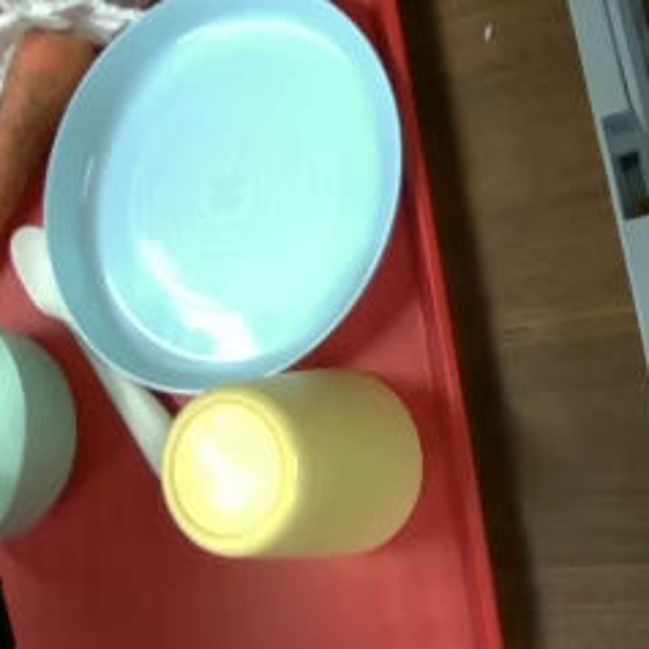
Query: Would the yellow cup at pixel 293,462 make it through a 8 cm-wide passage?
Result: Yes.
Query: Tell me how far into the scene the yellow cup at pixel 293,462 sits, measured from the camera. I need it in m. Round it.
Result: Maybe 0.28 m.
